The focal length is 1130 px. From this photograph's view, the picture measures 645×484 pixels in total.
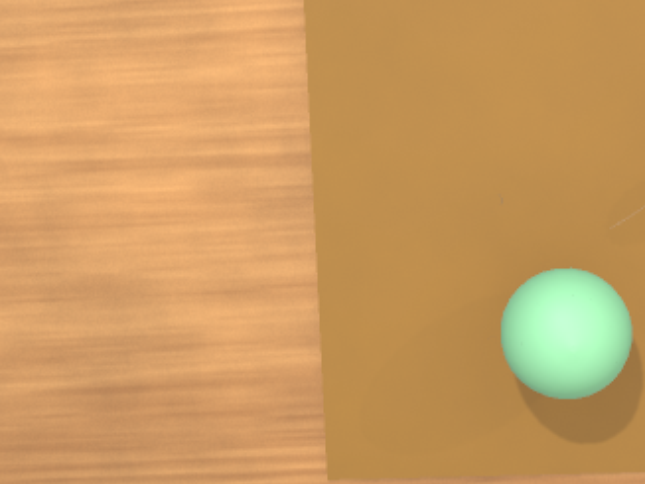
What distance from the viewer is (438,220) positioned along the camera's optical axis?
0.385 m

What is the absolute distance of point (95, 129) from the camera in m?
0.394

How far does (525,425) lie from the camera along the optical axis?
1.287 ft

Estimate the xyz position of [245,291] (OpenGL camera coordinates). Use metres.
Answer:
(-0.027, -0.017, -0.397)

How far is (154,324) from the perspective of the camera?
40.2 centimetres

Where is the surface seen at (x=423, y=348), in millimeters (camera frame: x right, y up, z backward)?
(35, -37, -392)

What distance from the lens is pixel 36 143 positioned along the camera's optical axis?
0.397 m

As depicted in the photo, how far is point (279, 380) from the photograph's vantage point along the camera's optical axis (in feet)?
1.315

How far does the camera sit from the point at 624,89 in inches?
14.63

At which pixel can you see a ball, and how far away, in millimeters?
(567, 332), 343 millimeters

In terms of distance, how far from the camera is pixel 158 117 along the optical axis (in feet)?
1.283
